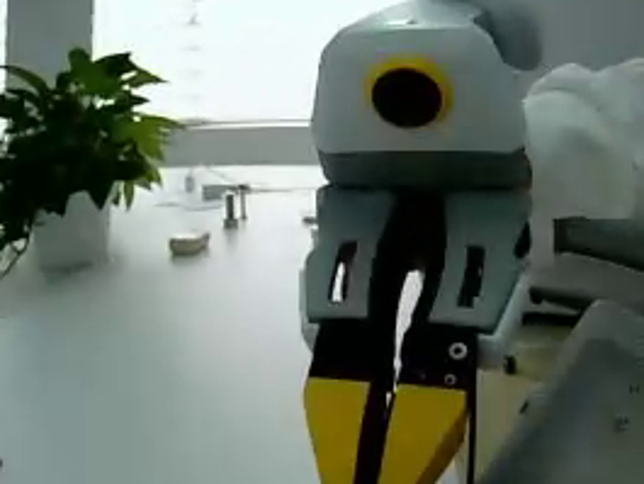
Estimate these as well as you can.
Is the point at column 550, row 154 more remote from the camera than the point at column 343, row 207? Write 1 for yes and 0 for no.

1

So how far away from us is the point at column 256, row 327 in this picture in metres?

0.569

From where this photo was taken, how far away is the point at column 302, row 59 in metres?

2.339

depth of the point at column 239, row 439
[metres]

0.371

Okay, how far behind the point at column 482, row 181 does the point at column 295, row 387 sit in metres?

0.267

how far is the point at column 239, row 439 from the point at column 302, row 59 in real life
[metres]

2.217

